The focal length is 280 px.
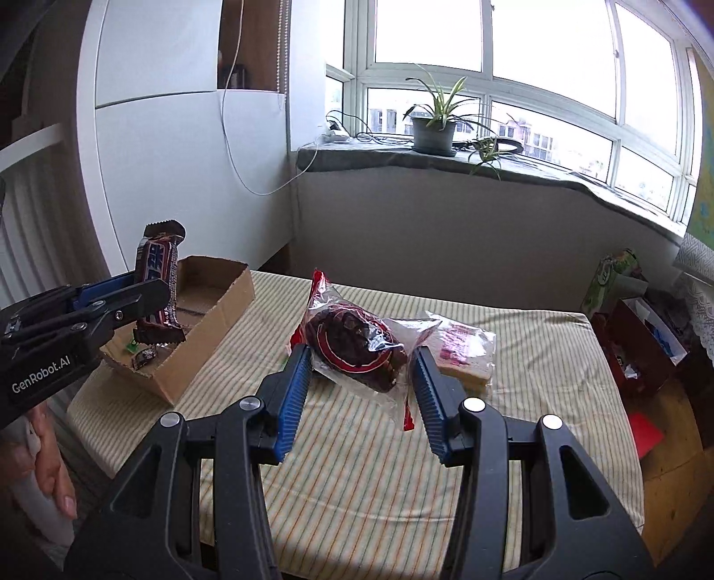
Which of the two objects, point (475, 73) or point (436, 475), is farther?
point (475, 73)

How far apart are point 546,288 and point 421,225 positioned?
1.609 ft

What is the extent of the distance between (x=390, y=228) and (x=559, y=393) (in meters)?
0.661

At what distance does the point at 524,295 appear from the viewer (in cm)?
81.3

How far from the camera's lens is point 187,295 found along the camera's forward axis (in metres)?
0.441

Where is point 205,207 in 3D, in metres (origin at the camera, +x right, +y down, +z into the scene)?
(-0.343, -0.166, 0.531)

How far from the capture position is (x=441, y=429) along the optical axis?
0.064 metres

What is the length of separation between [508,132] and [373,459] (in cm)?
157.0

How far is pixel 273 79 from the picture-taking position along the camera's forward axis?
643 millimetres

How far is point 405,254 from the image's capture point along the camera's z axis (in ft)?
2.815

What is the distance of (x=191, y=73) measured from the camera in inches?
13.97

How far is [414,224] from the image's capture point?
2.627 ft

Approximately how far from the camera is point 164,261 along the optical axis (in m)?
0.129

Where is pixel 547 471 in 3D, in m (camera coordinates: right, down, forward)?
(0.044, 0.044, 0.041)

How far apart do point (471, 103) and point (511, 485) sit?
5.102ft

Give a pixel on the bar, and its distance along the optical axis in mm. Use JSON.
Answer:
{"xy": [159, 290], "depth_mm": 116}

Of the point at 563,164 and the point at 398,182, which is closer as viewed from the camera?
the point at 398,182

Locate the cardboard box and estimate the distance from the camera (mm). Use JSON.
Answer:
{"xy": [219, 321], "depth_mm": 347}

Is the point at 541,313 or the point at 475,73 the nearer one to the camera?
the point at 541,313
